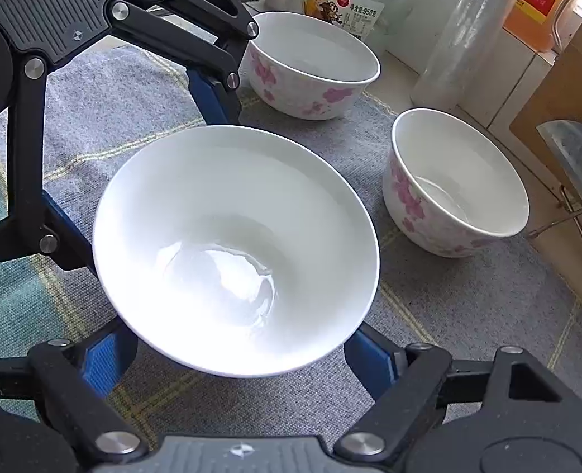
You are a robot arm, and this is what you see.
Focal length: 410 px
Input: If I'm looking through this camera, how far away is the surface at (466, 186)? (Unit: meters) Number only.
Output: 0.292
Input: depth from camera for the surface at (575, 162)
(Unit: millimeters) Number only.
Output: 279
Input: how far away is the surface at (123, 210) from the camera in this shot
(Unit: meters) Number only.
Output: 0.140
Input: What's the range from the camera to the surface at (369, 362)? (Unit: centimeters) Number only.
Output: 11.6
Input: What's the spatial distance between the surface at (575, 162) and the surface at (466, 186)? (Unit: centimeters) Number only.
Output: 10.6
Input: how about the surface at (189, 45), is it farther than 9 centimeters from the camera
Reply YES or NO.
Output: YES
